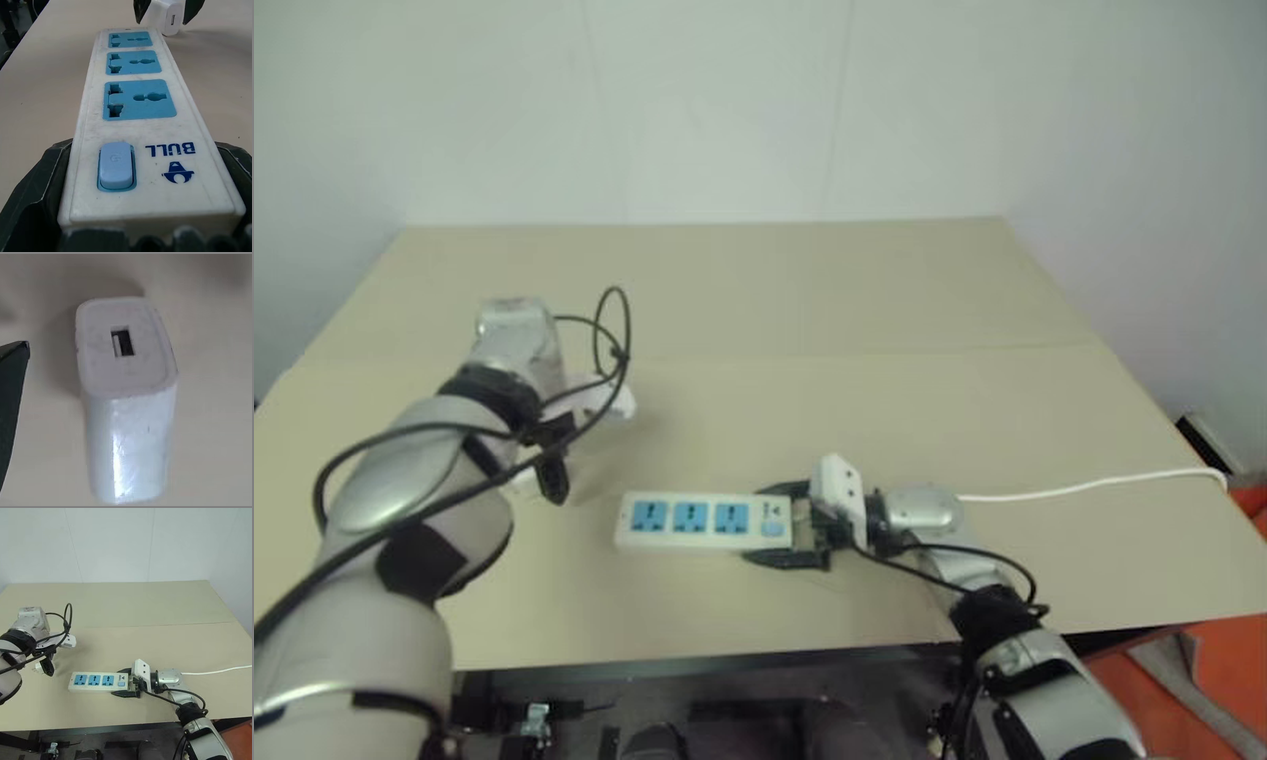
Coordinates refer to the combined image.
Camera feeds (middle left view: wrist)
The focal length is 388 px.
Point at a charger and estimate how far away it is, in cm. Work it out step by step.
Position in the image: (126, 394)
Opposite edges: (84, 404), (176, 393)
Size in the image = √((176 - 84)² + (404 - 393)²) = 93 px
Physical size ≈ 2.3 cm
Distance from the camera = focal length × physical size / size in the image = 388 × 2.3 / 93 = 9.6 cm
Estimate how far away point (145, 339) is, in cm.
9.9
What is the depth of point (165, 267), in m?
0.109
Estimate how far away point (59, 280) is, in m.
0.108
